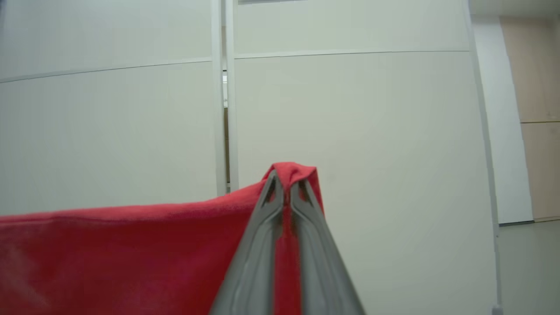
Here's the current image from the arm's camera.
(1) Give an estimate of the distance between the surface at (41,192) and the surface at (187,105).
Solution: Approximately 26.8 in.
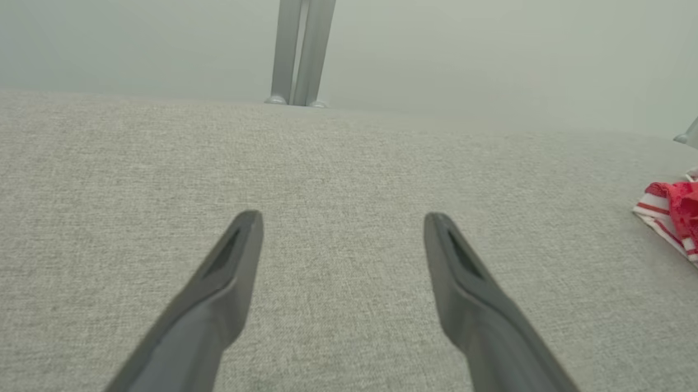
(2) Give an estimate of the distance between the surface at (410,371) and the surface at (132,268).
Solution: Approximately 5.0 in.
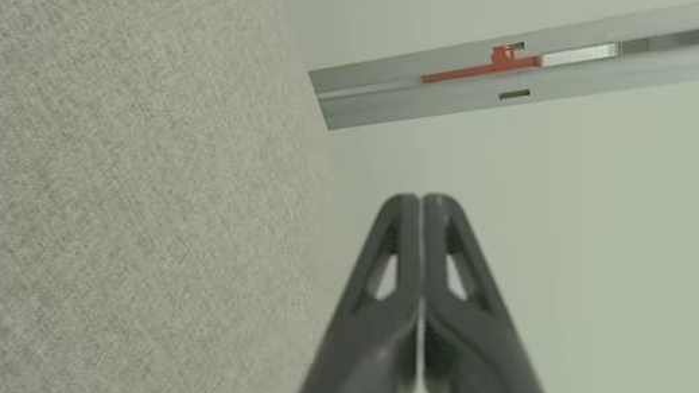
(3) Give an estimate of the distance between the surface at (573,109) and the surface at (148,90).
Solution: Approximately 23.2 in.
